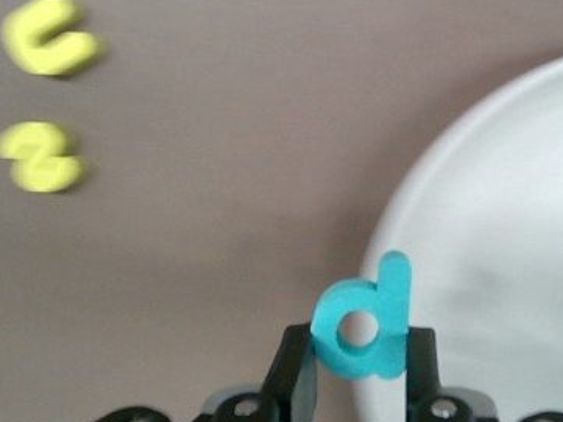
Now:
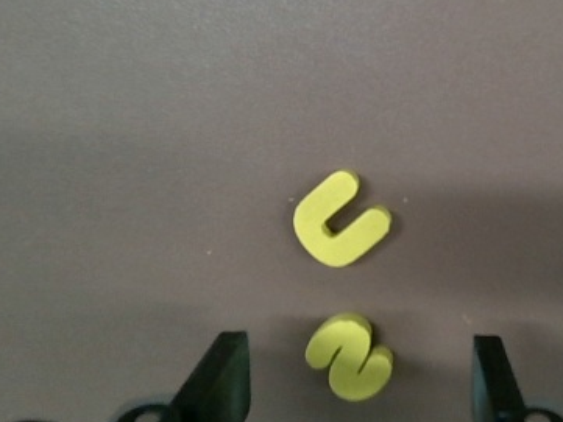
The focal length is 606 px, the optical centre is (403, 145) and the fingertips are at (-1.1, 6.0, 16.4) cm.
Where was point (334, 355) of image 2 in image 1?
[23, 152]
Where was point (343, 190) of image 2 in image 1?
[55, 11]
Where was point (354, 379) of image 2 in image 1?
[39, 174]
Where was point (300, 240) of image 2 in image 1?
[2, 44]
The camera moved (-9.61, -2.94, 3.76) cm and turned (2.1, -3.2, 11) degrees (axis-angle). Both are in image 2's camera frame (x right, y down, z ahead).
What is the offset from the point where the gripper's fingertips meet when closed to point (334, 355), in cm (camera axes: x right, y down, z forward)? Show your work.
In image 1: (23, 152)
Lens distortion: small
Corrected for the turn = (23, 152) rotated by (-2.1, 3.2, -11) degrees = (77, 241)
Shift in x = 77 - 334 = -257 px
Pixels from centre = 77 - 403 = -326 px
Depth = (focal length · move right - pixels from centre · move ahead) / shift = (606 · (-9.61) - (-326) · 3.76) / (-257) = (-5823.66 - (-1225.76)) / (-257) = -4597.9 / (-257) = 17.9 cm
Right of the camera = (x - centre x) · depth / focal length = (334 - 403) · 17.9 / 606 = -2.0 cm
Down from the camera = (y - centre y) · depth / focal length = (355 - 145) · 17.9 / 606 = 6.2 cm
From the fingertips = (right, down, depth) - fingertips = (-2.0, 6.2, 17.9) - (-1.1, 6.0, 16.4) = (-0.9, 0.2, 1.5) cm
Would closing now pinch that exact spot? maybe
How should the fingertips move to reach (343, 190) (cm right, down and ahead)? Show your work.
In image 1: (55, 11)
Lens distortion: small
Corrected for the turn = (55, 11) rotated by (-2.1, 3.2, -11) degrees = (84, 101)
Shift in x = 84 - 343 = -259 px
Pixels from centre = 84 - 403 = -319 px
Depth = (focal length · move right - pixels from centre · move ahead) / shift = (606 · (-9.61) - (-319) · 3.76) / (-259) = (-5823.66 - (-1199.44)) / (-259) = -4624.22 / (-259) = 17.9 cm
Right of the camera = (x - centre x) · depth / focal length = (343 - 403) · 17.9 / 606 = -1.8 cm
Down from the camera = (y - centre y) · depth / focal length = (190 - 145) · 17.9 / 606 = 1.3 cm
From the fingertips = (right, down, depth) - fingertips = (-1.8, 1.3, 17.9) - (-1.1, 6.0, 16.4) = (-0.7, -4.7, 1.5) cm
Would closing now pinch that exact spot? no
